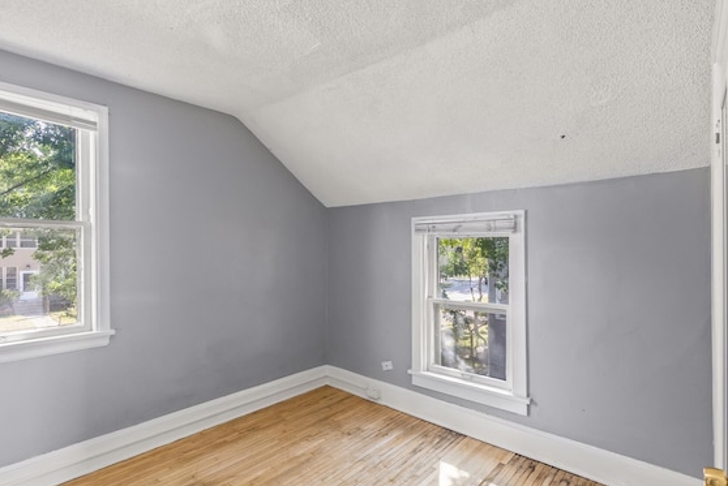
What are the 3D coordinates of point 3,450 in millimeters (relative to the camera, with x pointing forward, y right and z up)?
(2127, -1927, -1111)

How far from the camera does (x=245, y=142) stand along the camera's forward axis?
10.6 feet

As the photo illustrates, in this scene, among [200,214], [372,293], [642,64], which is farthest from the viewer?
[372,293]

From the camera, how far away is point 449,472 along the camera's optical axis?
7.72 feet

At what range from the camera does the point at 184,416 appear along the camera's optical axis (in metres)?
2.81

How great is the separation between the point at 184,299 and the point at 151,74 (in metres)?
1.50

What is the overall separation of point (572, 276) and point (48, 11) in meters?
3.02

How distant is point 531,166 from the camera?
2.41m

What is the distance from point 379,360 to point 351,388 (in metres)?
0.44

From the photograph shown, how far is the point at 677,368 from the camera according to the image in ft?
6.59

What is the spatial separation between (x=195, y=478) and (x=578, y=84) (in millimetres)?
2996

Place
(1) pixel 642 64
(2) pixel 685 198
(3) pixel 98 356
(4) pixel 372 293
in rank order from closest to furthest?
1. (1) pixel 642 64
2. (2) pixel 685 198
3. (3) pixel 98 356
4. (4) pixel 372 293

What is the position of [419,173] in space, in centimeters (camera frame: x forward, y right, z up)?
(290, 41, 51)

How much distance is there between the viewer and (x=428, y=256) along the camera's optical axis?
10.5 feet

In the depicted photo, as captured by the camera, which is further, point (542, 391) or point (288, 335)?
point (288, 335)

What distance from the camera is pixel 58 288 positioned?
7.88 ft

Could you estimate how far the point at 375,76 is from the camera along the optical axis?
226 cm

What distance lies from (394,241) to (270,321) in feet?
4.17

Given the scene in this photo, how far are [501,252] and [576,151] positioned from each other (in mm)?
845

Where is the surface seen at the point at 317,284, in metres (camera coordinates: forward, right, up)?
(3.81, -0.45, -0.41)

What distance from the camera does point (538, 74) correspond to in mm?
1903

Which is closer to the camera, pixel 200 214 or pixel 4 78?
pixel 4 78

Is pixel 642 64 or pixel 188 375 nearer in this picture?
pixel 642 64
